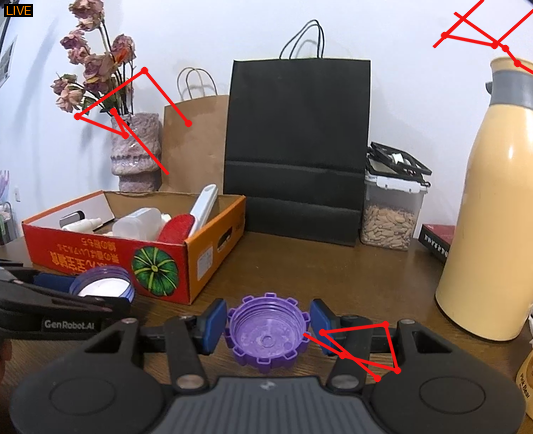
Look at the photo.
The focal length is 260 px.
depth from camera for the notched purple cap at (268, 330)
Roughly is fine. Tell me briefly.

Approximately 14 cm.

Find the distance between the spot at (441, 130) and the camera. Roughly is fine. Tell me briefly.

Depth: 44 cm.

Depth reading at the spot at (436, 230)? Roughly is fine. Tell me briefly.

The depth is 42 cm.

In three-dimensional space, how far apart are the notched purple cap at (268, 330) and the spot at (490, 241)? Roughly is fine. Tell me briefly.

Estimated: 23 cm.

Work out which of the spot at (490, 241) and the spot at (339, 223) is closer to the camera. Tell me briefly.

The spot at (490, 241) is the nearer one.

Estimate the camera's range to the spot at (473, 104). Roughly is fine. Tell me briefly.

Approximately 39 cm.

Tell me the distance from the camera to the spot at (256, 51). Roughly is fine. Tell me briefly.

The camera is 51 cm from the spot at (256, 51).

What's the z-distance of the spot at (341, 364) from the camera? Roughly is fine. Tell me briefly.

Roughly 6 cm from the viewpoint.

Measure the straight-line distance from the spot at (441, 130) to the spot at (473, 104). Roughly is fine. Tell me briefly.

Roughly 11 cm in a straight line.

